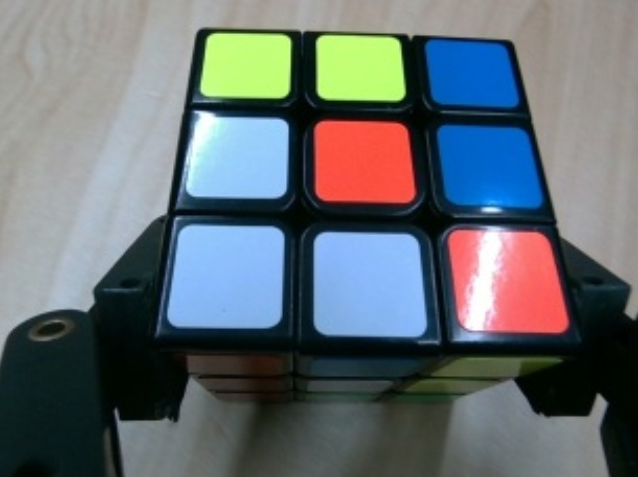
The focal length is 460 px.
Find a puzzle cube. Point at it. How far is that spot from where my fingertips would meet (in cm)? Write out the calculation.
Where the fingertips would meet: pixel (329, 231), depth ≈ 10.8 cm
Puzzle cube: pixel (367, 189), depth ≈ 7.0 cm
Ahead = object depth - fingertip depth = 7.0 - 10.8 = -3.8 cm
Right of the fingertips ≈ 0.4 cm
Down from the fingertips ≈ -0.5 cm
Distance = √(ahead² + right² + down²) = √((-3.8)² + 0.4² + (-0.5)²) = 3.9 cm
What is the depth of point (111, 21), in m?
0.16
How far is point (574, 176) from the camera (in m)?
0.14
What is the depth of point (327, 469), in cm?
10.4
